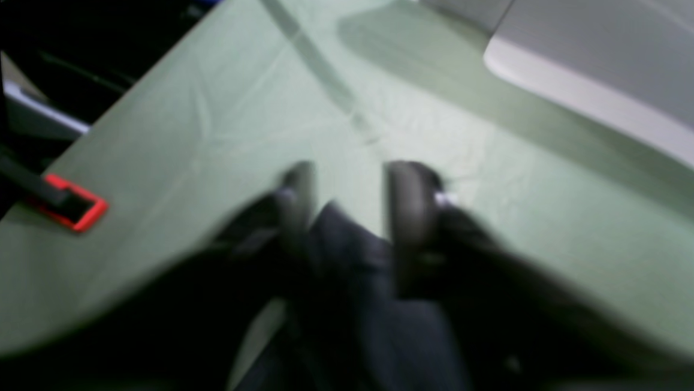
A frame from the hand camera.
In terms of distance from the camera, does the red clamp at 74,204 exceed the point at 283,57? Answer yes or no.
no
